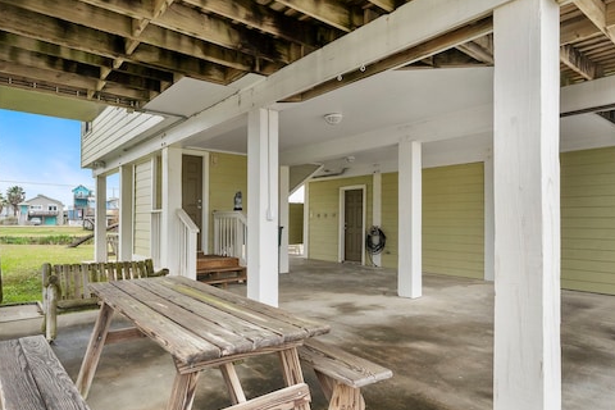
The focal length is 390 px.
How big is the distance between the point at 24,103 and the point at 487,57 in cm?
585

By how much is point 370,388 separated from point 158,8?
2.86 m

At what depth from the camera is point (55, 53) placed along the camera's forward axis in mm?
3155

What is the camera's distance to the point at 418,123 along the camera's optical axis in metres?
5.56

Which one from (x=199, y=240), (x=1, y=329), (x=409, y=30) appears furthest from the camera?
(x=199, y=240)

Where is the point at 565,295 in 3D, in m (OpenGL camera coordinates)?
(4.01, -1.42, -6.24)

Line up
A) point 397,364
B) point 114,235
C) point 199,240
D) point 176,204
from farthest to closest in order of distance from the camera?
point 114,235
point 199,240
point 176,204
point 397,364

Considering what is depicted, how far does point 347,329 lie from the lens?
3.95 metres

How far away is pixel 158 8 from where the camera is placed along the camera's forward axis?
250cm

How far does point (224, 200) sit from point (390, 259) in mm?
4236

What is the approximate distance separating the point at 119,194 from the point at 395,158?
6.30m

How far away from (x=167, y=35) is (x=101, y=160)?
680 cm

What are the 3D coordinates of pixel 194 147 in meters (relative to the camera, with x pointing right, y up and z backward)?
(-2.14, 1.06, -7.14)

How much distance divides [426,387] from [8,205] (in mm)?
28371

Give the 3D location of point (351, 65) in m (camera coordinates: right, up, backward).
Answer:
(0.31, 1.00, -2.86)

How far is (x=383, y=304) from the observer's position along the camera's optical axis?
17.2ft

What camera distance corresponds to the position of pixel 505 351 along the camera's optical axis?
2.00m

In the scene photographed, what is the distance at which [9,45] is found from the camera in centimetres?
303

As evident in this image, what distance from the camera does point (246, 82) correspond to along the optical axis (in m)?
3.80

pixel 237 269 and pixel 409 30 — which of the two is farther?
pixel 237 269

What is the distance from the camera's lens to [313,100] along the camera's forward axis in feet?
14.2

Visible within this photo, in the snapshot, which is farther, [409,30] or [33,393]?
[409,30]

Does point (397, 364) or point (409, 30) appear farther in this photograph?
point (397, 364)
